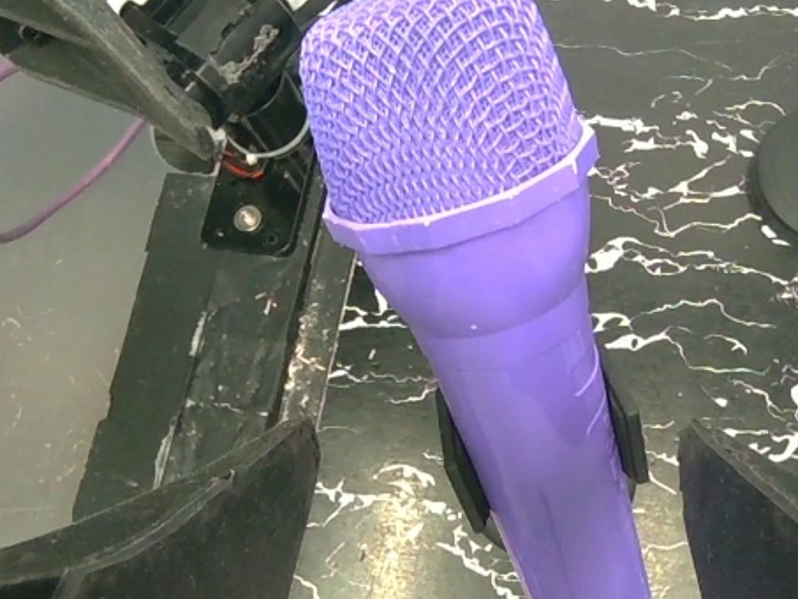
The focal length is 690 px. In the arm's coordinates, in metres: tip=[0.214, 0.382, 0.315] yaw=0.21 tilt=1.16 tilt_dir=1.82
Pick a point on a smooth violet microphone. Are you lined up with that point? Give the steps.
Smooth violet microphone: at (458, 152)
Spot straight below the gripper: (494, 435)
Gap right in the image ~ -0.001 m
Gap up in the image ~ 0.033 m
Image right, in the arm's axes = (cos(yaw), sin(yaw)) = (cos(0.21), sin(0.21)) = (0.978, 0.208)
Image up, in the arm's axes = (-sin(yaw), cos(yaw)) = (-0.208, 0.978)
Move = gap right * image right + gap up * image up = -0.001 * (0.978, 0.208) + 0.033 * (-0.208, 0.978) = (-0.008, 0.032) m
New position = tip + move = (0.214, 0.382) + (-0.008, 0.032) = (0.206, 0.414) m
Length of the move = sqrt((-0.008)**2 + 0.032**2) = 0.033 m
Lined up (within 0.02 m)? 0.033 >= 0.02, so no
